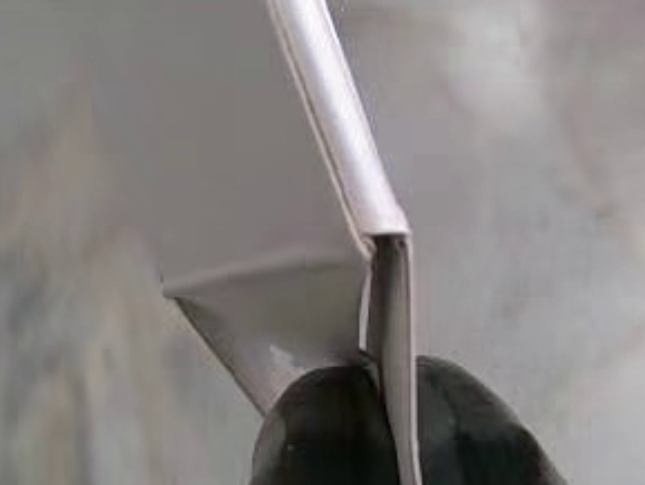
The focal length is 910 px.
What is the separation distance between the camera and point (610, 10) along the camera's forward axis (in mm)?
809

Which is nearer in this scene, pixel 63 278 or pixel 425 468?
pixel 425 468

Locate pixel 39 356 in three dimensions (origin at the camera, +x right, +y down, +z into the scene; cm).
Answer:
(-21.8, 8.8, 69.4)

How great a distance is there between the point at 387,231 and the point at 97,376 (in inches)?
25.16

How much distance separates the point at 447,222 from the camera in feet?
2.354

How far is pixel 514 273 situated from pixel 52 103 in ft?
1.359

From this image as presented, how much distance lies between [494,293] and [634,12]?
0.297 metres

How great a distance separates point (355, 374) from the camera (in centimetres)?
7.8

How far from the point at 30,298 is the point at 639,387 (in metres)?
0.470

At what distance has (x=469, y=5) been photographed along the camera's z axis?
808mm

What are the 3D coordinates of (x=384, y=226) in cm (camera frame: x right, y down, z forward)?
(0.5, -0.1, 7.9)

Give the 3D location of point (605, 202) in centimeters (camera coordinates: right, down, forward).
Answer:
(22.3, -3.0, 72.4)

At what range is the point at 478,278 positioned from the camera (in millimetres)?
699

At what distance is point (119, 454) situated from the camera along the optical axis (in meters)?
0.664

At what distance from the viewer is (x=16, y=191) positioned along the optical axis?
2.500 feet

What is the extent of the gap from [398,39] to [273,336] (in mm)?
720

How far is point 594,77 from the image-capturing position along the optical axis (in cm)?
77.7

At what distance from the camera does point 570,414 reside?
0.659m
